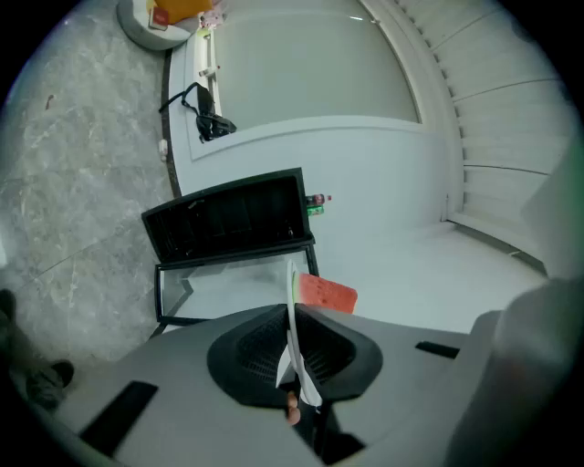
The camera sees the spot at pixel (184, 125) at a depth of 76 cm.
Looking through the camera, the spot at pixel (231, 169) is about 93 cm away.
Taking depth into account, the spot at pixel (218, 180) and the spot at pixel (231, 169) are 13 cm apart.
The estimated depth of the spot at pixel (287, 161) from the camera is 94 cm.
